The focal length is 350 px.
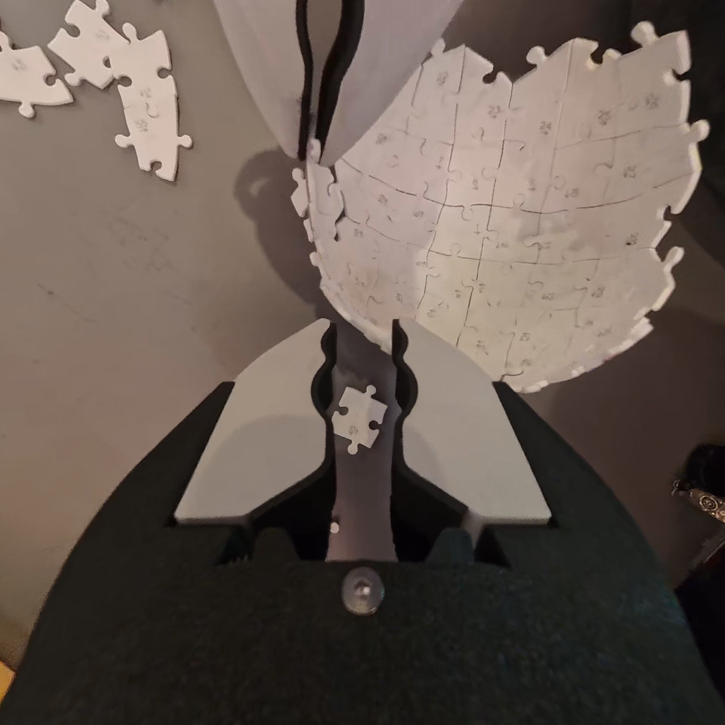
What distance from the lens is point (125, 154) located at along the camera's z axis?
0.17 metres

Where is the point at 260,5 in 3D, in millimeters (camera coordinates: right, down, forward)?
(-21, -74, 69)

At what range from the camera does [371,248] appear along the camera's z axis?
16.0 cm

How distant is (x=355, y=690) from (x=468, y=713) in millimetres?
13

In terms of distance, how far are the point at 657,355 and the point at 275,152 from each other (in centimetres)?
25.6

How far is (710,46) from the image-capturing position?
16.9 centimetres

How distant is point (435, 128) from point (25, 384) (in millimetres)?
235

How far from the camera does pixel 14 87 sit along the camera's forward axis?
0.531 feet

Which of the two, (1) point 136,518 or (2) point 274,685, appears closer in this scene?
(2) point 274,685

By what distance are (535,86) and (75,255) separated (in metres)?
0.22

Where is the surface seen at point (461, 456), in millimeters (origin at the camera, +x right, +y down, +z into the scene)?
(21, 19, 74)

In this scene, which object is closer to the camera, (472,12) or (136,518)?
(136,518)

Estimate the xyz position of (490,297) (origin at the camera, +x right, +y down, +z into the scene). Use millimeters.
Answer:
(63, -33, 166)

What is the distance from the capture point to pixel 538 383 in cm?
12.0

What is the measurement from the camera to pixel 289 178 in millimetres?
181

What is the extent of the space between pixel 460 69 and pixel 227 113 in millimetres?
116

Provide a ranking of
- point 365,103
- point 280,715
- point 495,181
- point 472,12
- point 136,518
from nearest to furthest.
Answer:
point 280,715
point 136,518
point 365,103
point 495,181
point 472,12

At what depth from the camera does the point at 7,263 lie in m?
0.17

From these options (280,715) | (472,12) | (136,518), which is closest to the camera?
(280,715)

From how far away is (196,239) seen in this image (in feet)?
0.59

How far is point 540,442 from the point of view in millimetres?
76

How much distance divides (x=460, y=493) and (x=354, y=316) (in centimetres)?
7.6
